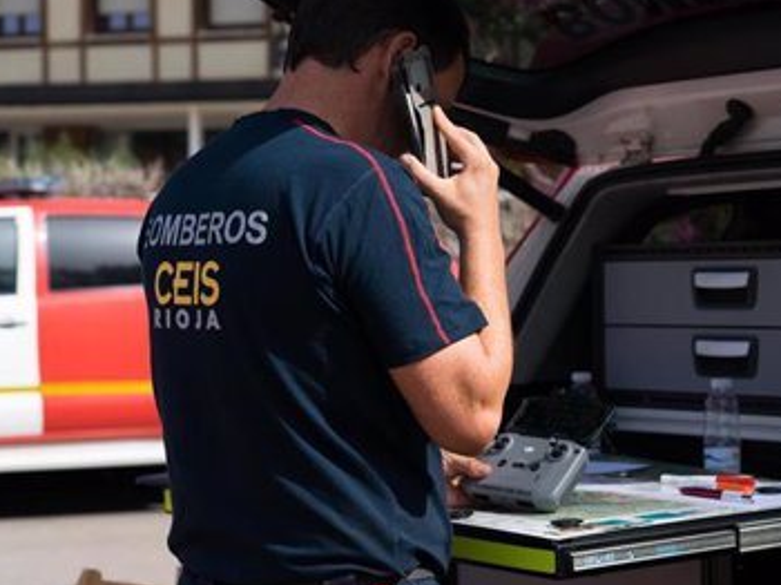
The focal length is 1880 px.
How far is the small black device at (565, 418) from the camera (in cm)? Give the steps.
Endpoints: (518, 406), (610, 424)
True span: about 21.0 cm
Apparent span = sqrt((610 - 518)^2 + (424 - 406)^2) = 94 px
Distance = focal length * true span / apparent span = 1880 * 21.0 / 94 = 420.0 cm
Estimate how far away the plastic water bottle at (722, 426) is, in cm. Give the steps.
Endpoints: (722, 377), (721, 473)
True span: about 20.6 cm
Apparent span = sqrt((722 - 721)^2 + (473 - 377)^2) = 96 px
Distance = focal length * true span / apparent span = 1880 * 20.6 / 96 = 403.4 cm
